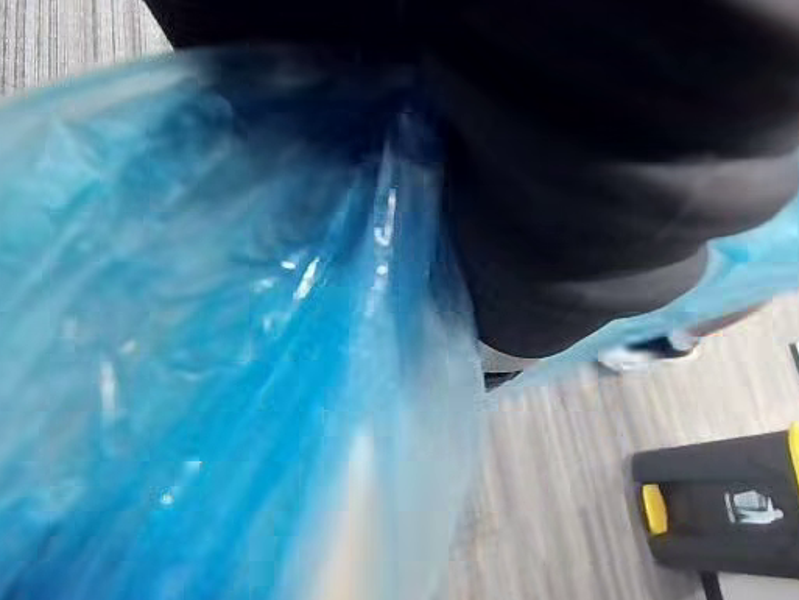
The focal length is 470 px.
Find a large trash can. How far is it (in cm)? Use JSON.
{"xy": [762, 504], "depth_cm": 110.3}
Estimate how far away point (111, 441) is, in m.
0.083
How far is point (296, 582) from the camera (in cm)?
6.8
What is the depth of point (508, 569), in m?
0.876
